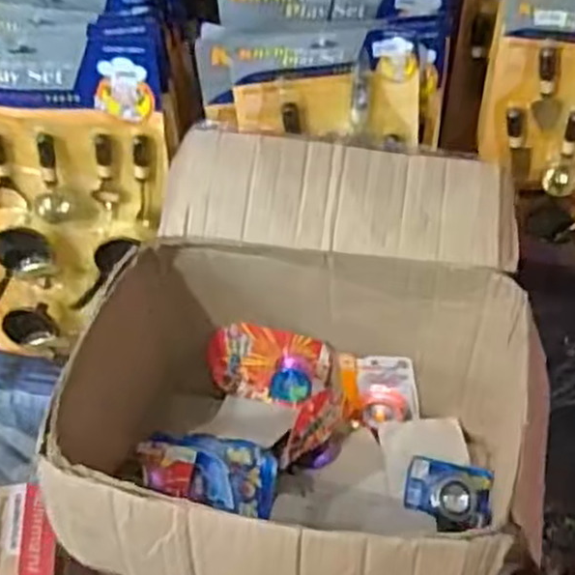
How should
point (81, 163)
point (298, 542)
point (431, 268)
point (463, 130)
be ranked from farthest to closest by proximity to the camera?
point (463, 130) > point (81, 163) > point (431, 268) > point (298, 542)

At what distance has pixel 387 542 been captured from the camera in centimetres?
64.5

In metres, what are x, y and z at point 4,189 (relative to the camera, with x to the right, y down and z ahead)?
(-0.355, -0.122, 0.972)

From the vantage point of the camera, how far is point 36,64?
0.858m

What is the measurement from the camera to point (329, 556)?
65.8 centimetres

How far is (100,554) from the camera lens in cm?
71.5

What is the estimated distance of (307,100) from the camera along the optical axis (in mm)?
879

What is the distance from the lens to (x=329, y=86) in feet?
2.860

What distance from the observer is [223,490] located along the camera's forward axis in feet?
3.122

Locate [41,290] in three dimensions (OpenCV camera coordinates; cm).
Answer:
(-33.7, 0.4, 105.5)

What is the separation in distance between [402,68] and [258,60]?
164mm

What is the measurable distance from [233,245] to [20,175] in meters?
0.288

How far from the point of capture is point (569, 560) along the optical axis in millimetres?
1539

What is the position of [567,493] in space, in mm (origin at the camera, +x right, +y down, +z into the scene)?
(588, 432, 1535)

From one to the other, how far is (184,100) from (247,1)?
15.0cm

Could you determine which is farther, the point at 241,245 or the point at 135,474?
the point at 135,474

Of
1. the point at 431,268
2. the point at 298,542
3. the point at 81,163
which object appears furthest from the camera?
the point at 81,163

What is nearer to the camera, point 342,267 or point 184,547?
point 184,547

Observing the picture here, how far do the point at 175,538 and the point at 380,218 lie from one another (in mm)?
406

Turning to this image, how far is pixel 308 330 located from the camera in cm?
101.0

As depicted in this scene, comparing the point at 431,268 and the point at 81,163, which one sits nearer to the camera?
the point at 431,268

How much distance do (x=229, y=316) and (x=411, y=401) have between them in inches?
10.87

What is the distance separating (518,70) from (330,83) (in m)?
0.223
